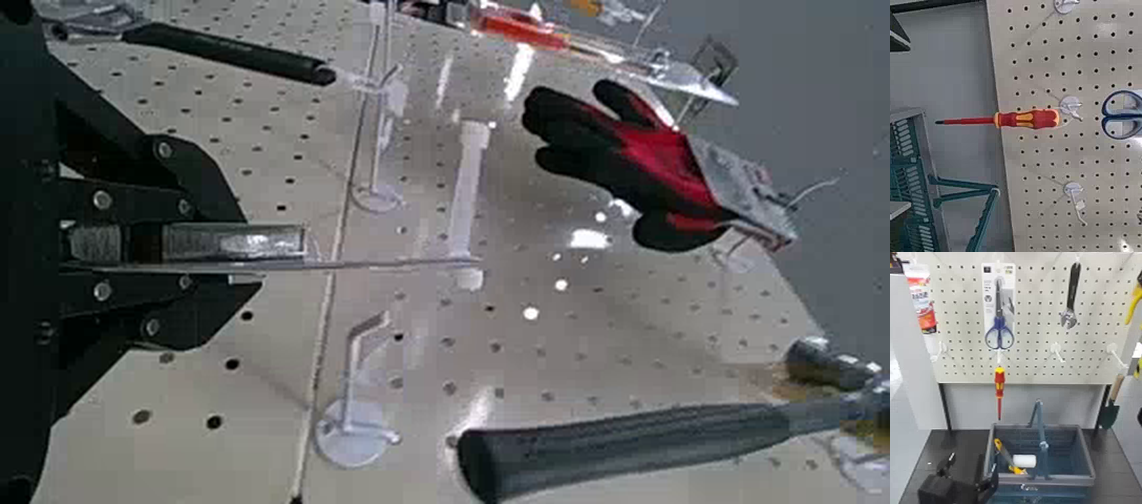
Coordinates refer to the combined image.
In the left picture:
The estimated depth of the hammer at <673, 431> from the camera is 15.2 centimeters.
The z-distance from the camera to the surface at <365, 168> is 35.3 centimeters.
The estimated depth of the red-black glove at <630, 158> from the camera is 28.5 centimeters.
